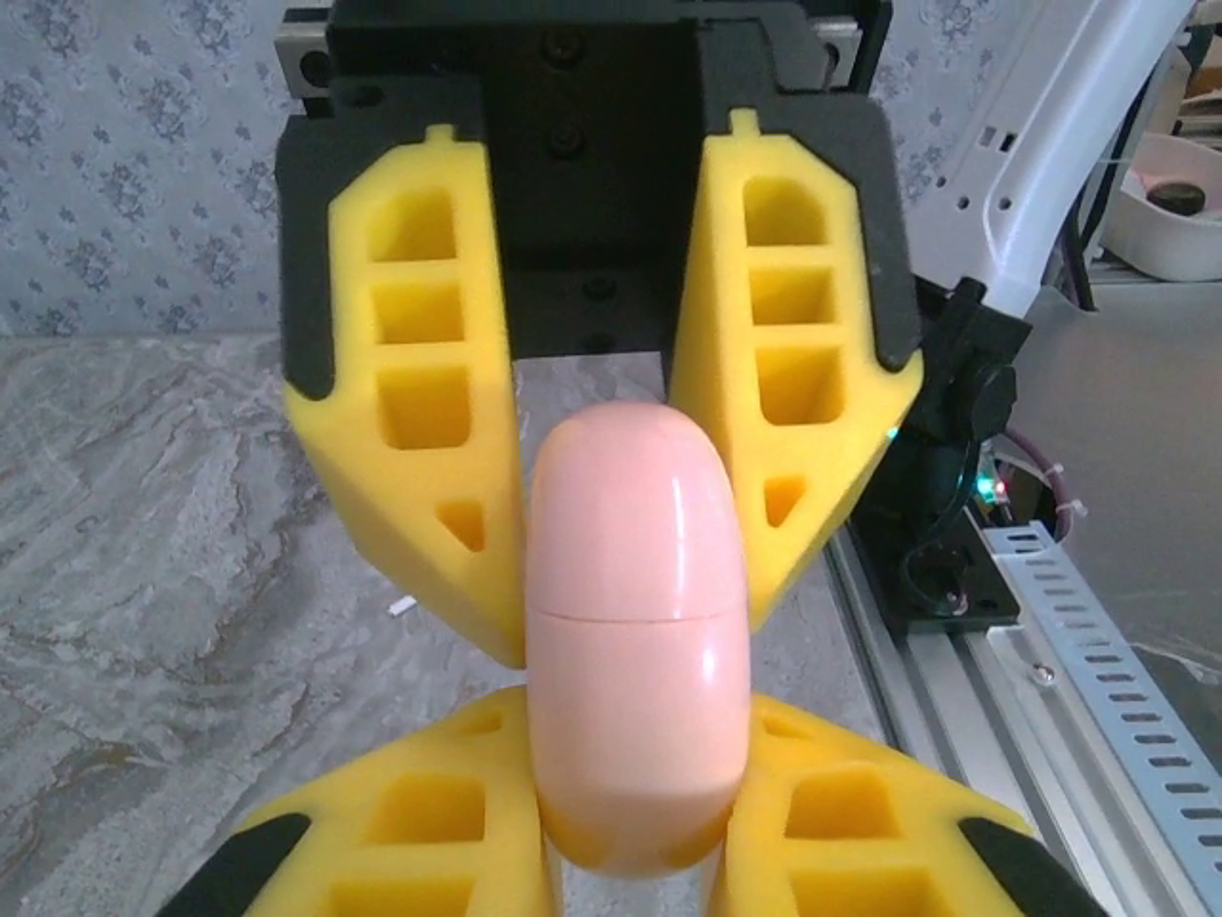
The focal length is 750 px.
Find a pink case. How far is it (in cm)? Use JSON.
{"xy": [634, 631], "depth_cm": 5.9}
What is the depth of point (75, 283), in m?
0.688
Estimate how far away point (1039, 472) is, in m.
0.480
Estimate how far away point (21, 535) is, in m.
0.444
